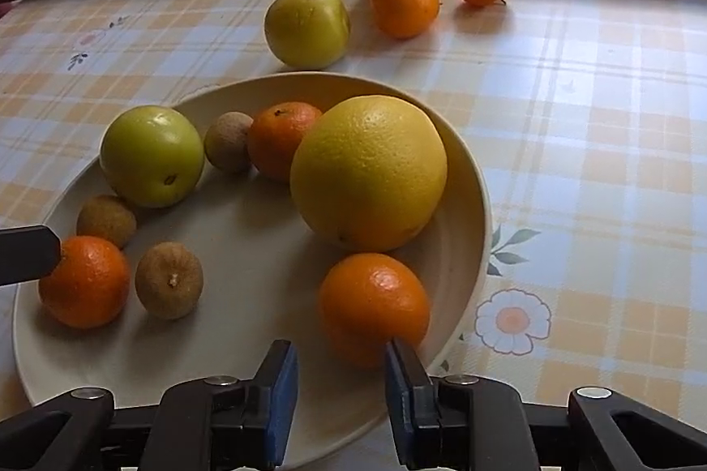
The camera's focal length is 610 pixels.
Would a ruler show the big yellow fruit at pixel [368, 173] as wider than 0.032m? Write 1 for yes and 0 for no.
1
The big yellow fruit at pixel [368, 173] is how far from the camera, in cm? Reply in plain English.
The distance from the camera to the big yellow fruit at pixel [368, 173] is 20.5cm.
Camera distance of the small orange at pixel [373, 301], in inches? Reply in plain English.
Measured from the camera, the small orange at pixel [373, 301] is 7.3in away.
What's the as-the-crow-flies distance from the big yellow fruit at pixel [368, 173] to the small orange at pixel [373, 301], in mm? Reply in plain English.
The vector from the big yellow fruit at pixel [368, 173] to the small orange at pixel [373, 301] has a length of 45mm.
